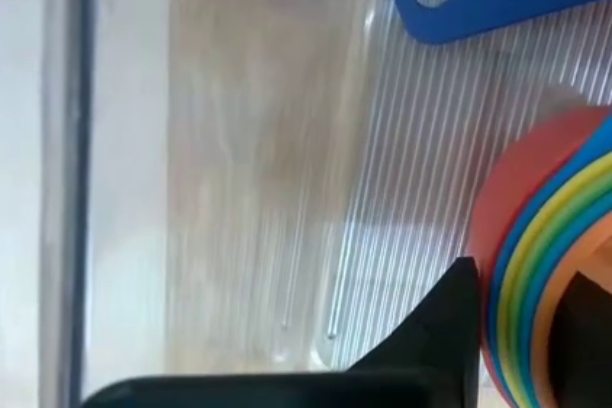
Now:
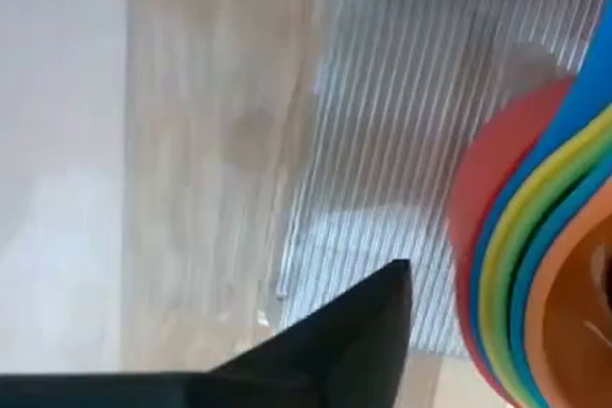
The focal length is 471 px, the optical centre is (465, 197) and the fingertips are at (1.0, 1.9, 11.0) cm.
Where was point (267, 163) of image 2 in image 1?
[300, 194]
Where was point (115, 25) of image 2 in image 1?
[158, 83]
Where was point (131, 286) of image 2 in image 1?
[176, 323]
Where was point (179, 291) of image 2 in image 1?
[219, 323]
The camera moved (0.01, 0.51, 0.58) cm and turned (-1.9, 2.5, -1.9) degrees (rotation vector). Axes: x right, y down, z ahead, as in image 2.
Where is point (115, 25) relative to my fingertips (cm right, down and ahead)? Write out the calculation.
Same point in image 1: (158, 83)
Lens distortion: small
Corrected for the turn = (158, 83) rotated by (1.9, -2.5, 1.9) degrees = (129, 52)
Parallax in y = 52 - 25 = 27 px
Pixels from centre = 52 - 197 = -145 px
Depth = (focal length · move down - pixels from centre · move ahead) / parallax = (471 · 0.51 - (-145) · 0.58) / 27 = (240.21 - (-84.1)) / 27 = 324.31 / 27 = 12.0 cm
Right of the camera = (x - centre x) · depth / focal length = (115 - 465) · 12.0 / 471 = -8.9 cm
Down from the camera = (y - centre y) · depth / focal length = (25 - 197) · 12.0 / 471 = -4.4 cm
From the fingertips = (right, down, depth) - fingertips = (-8.9, -4.4, 12.0) - (1.0, 1.9, 11.0) = (-9.9, -6.3, 1.0) cm
Would closing now pinch that exact spot? no
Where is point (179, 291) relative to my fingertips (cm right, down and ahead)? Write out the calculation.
Same point in image 1: (219, 323)
Lens distortion: small
Corrected for the turn = (219, 323) rotated by (1.9, -2.5, 1.9) degrees = (190, 301)
Parallax in x = 190 - 179 = 11 px
Pixels from centre = 190 - 465 = -275 px
Depth = (focal length · move right - pixels from centre · move ahead) / parallax = (471 · 0.01 - (-275) · 0.58) / 11 = (4.71 - (-159.5)) / 11 = 164.21 / 11 = 14.9 cm
Right of the camera = (x - centre x) · depth / focal length = (179 - 465) · 14.9 / 471 = -9.0 cm
Down from the camera = (y - centre y) · depth / focal length = (291 - 197) · 14.9 / 471 = 3.0 cm
From the fingertips = (right, down, depth) - fingertips = (-9.0, 3.0, 14.9) - (1.0, 1.9, 11.0) = (-10.0, 1.1, 3.9) cm
Would closing now pinch that exact spot? no
